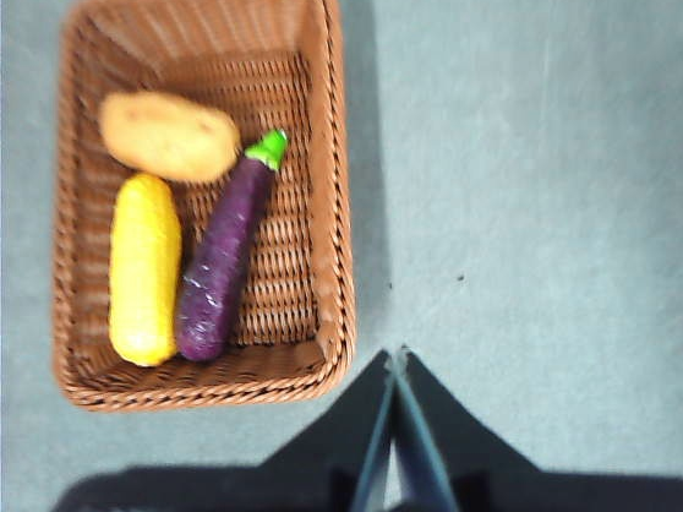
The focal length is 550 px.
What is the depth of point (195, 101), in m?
0.425
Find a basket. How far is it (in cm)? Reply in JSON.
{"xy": [328, 208], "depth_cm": 35.7}
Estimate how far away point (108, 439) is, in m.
0.402
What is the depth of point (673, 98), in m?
0.417
